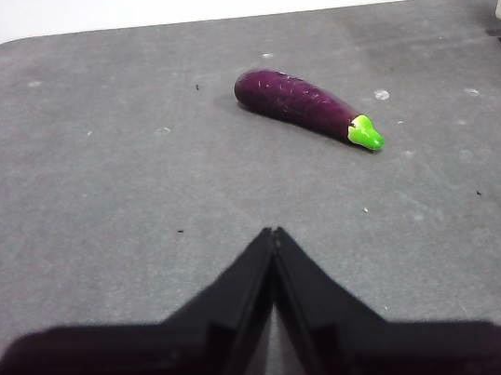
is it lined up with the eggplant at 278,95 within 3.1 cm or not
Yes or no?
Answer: yes
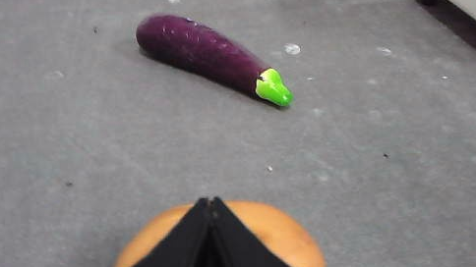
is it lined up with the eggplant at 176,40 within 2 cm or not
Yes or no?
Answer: no
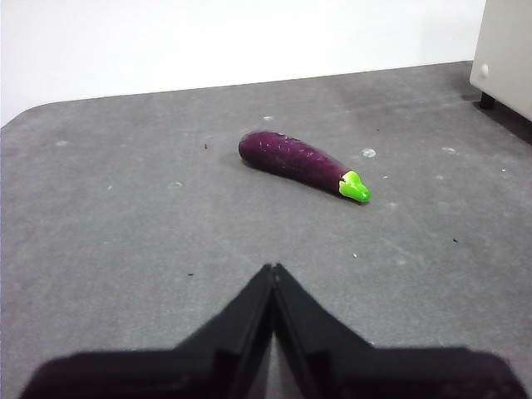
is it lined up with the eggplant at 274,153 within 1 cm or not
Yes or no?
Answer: no
